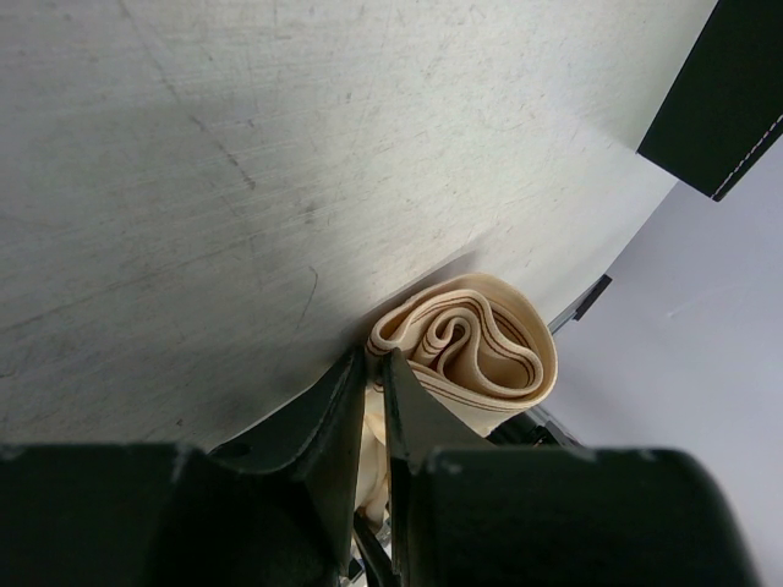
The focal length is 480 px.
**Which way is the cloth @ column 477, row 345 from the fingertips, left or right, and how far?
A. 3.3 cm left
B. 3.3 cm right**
B

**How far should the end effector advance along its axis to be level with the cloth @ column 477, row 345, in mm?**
6 mm

